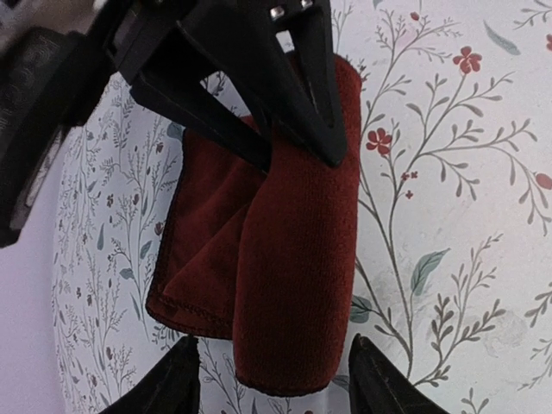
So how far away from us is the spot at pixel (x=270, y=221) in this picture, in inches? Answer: Roughly 4 inches.
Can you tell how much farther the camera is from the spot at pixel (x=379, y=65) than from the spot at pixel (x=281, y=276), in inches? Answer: The gap is 2 inches.
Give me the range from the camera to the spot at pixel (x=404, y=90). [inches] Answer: Approximately 6 inches.
